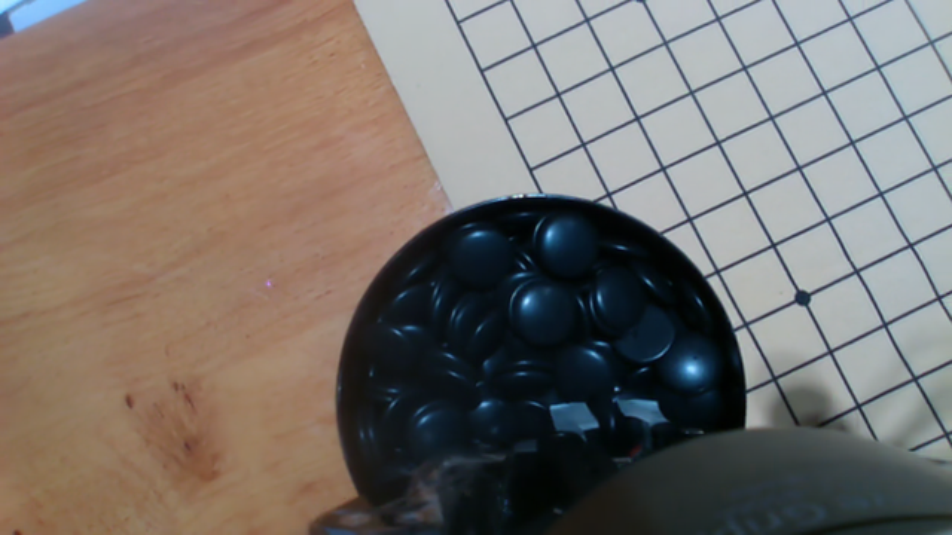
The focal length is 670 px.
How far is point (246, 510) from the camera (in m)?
0.26
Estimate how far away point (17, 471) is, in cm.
26.3
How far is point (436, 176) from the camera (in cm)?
27.0
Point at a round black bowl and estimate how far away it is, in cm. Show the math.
Location: (537, 309)
Endpoints: (339, 371), (714, 296)
Size in the image = sqrt((714 - 339)**2 + (371 - 296)**2) = 382 px
True size ~ 12.3 cm
Distance = focal length * true size / size in the image = 670 * 12.3 / 382 = 21.6 cm
